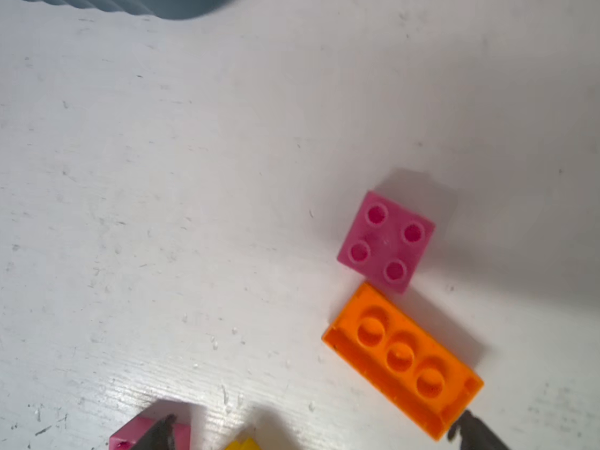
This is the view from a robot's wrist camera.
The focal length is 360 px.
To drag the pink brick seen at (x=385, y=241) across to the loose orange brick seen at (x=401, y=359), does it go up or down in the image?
Down.

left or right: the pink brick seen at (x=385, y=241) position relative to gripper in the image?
Right.

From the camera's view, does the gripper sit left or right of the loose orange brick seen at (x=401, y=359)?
Left.

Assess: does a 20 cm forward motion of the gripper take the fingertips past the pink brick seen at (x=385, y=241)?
Yes.

